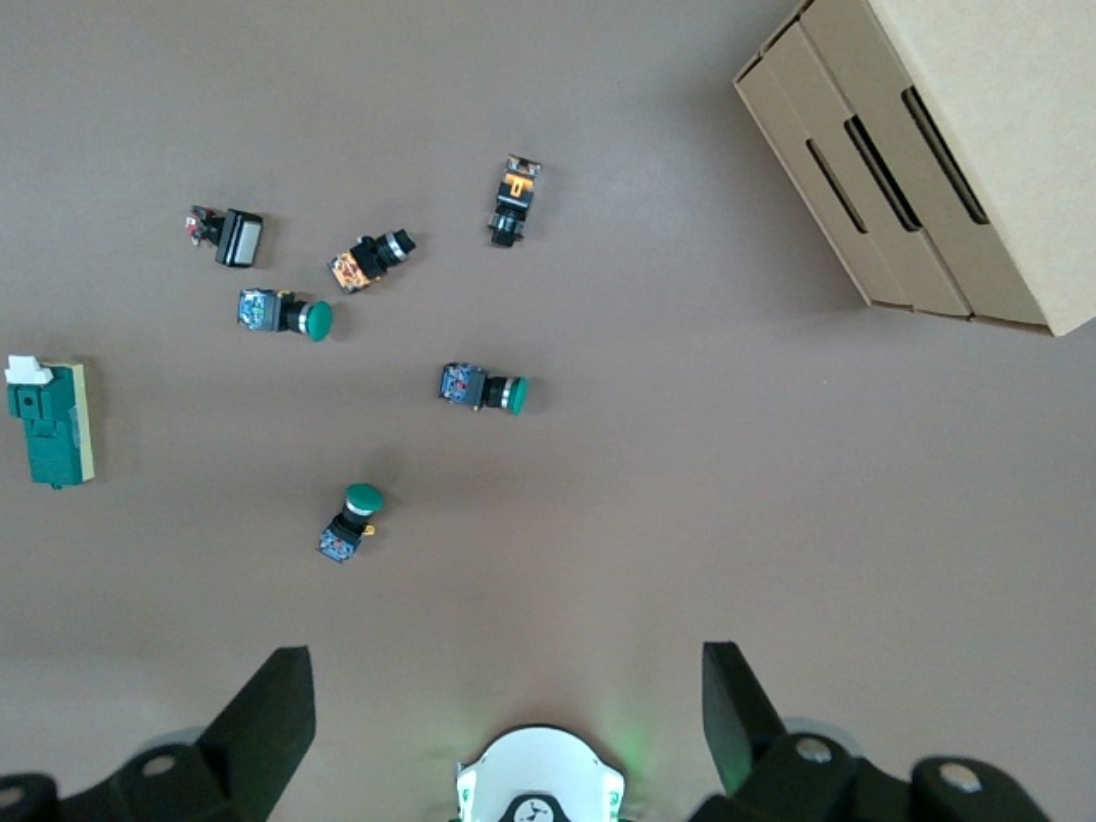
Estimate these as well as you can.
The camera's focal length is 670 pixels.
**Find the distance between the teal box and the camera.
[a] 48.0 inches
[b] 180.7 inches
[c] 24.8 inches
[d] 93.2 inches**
c

